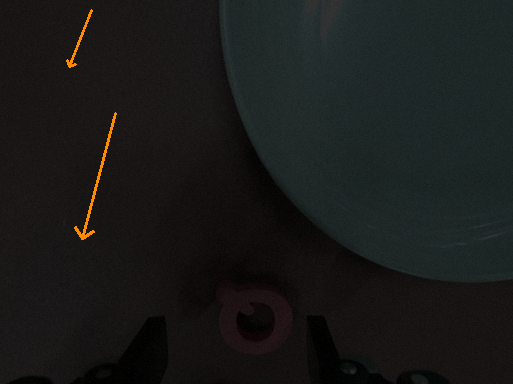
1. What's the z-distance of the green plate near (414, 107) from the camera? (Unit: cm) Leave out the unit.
15.5
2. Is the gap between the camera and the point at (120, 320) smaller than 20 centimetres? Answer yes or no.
Yes
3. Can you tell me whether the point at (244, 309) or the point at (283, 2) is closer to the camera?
point at (283, 2)
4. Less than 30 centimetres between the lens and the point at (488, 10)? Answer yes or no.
Yes
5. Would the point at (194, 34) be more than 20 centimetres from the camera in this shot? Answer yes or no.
No
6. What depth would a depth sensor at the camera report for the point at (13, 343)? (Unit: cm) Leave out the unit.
16.9
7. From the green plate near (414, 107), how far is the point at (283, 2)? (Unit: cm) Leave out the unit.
6.7
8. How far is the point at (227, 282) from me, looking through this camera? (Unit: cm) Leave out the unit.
16.8
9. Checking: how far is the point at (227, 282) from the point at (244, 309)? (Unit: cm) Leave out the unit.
1.4
